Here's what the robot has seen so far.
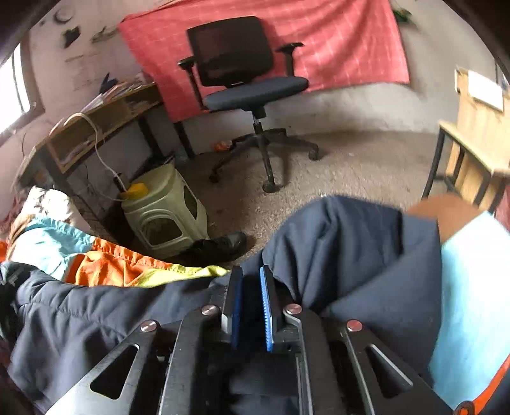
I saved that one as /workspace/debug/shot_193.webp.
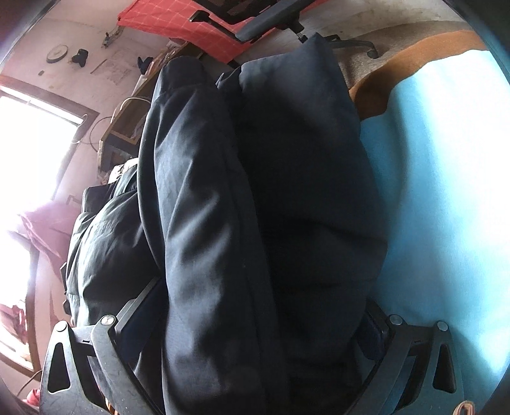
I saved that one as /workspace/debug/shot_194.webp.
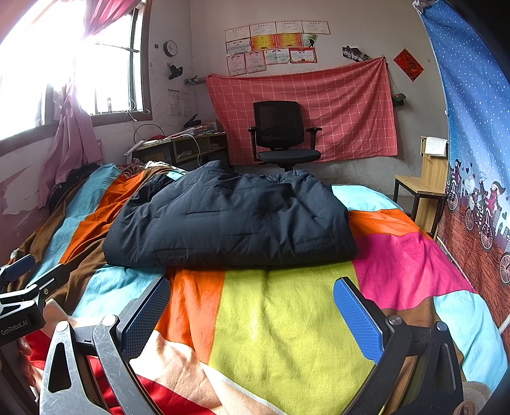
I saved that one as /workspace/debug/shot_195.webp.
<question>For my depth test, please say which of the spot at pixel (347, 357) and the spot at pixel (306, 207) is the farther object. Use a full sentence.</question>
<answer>When the spot at pixel (347, 357) and the spot at pixel (306, 207) are compared by camera distance, the farther is the spot at pixel (306, 207).</answer>
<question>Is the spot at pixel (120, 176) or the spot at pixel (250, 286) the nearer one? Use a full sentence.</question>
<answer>In the depth comparison of the spot at pixel (120, 176) and the spot at pixel (250, 286), the closer one is the spot at pixel (250, 286).</answer>
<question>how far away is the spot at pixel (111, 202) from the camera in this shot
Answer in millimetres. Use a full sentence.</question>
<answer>The camera sees the spot at pixel (111, 202) at a depth of 639 millimetres.</answer>
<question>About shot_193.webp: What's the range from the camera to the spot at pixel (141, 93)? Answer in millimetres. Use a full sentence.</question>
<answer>The image puts the spot at pixel (141, 93) at a depth of 801 millimetres.</answer>
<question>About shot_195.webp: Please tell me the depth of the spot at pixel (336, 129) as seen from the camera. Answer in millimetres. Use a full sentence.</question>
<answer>From where the picture was taken, the spot at pixel (336, 129) is about 1606 millimetres away.</answer>
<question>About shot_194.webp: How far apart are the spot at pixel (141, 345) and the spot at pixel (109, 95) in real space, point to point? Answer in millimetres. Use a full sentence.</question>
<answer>The spot at pixel (141, 345) and the spot at pixel (109, 95) are 1415 millimetres apart.</answer>
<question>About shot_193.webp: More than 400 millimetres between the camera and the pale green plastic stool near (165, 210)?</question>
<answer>yes</answer>
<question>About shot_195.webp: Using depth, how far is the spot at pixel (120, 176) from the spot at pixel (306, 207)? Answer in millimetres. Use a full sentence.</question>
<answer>The spot at pixel (120, 176) and the spot at pixel (306, 207) sit about 869 millimetres from each other.</answer>
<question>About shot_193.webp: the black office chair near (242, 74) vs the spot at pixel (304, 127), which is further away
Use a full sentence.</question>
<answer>Between the spot at pixel (304, 127) and the black office chair near (242, 74), the one that lies farther from the camera is the spot at pixel (304, 127).</answer>
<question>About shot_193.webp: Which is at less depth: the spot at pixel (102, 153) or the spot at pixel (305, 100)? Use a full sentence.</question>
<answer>Out of the spot at pixel (102, 153) and the spot at pixel (305, 100), closest to the camera is the spot at pixel (102, 153).</answer>
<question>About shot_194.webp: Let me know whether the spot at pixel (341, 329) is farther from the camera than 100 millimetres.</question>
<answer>no</answer>
